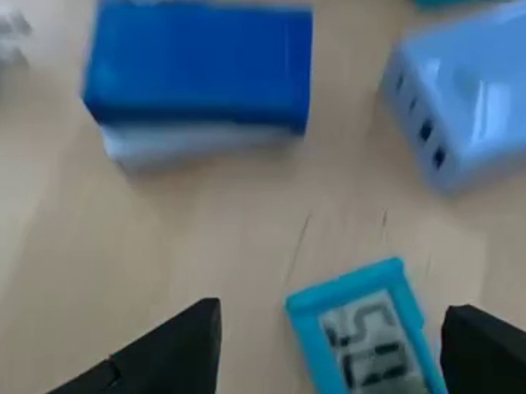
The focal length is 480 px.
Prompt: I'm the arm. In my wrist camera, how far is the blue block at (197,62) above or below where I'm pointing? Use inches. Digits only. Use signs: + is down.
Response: -2.1

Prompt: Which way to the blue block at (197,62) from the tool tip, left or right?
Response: left

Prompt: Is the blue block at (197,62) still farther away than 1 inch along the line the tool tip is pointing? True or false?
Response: true

